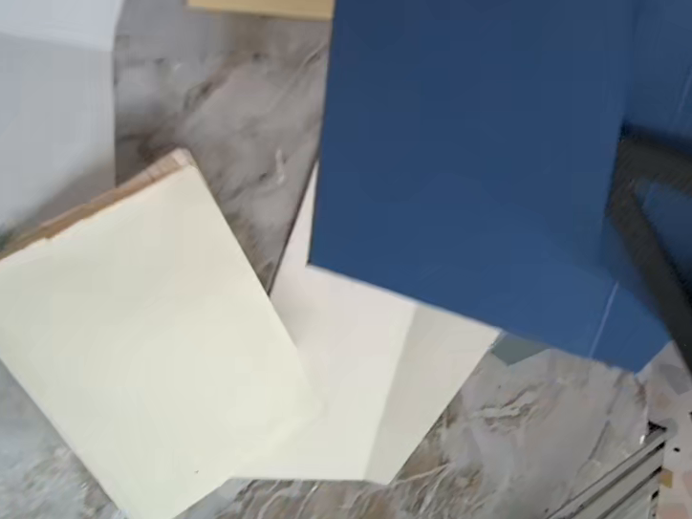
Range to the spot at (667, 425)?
approx. 28.1 inches
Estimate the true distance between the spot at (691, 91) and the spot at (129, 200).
approx. 8.9 inches
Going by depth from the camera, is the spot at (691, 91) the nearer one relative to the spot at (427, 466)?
yes
